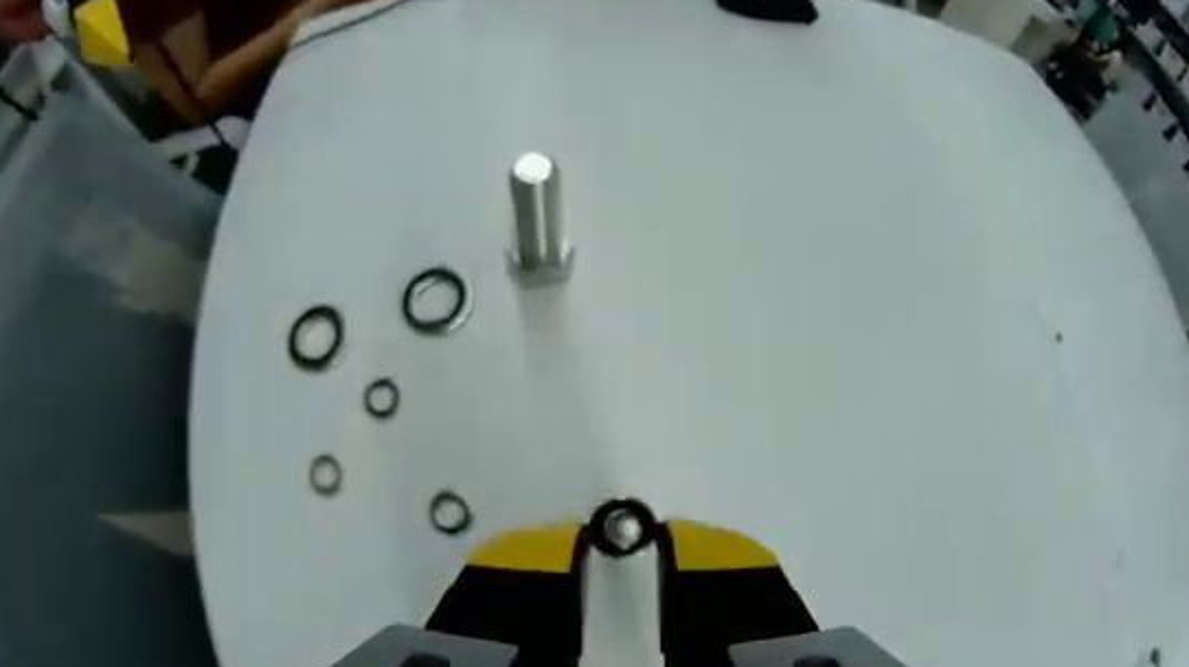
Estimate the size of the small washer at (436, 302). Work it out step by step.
Actual span ≈ 3.3 cm
Endpoints: (411, 328), (459, 279)
Apparent span = √((459 - 411)² + (328 - 279)²) = 69 px
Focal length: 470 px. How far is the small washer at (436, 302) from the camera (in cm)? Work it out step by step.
Depth = focal length · actual span / apparent span = 470 · 3.3 / 69 = 22.5 cm
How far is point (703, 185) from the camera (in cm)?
25.9
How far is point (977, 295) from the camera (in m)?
0.247
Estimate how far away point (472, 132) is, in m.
0.266
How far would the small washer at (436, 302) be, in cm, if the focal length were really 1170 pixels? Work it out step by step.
Depth = focal length · actual span / apparent span = 1170 · 3.3 / 69 = 56.0 cm
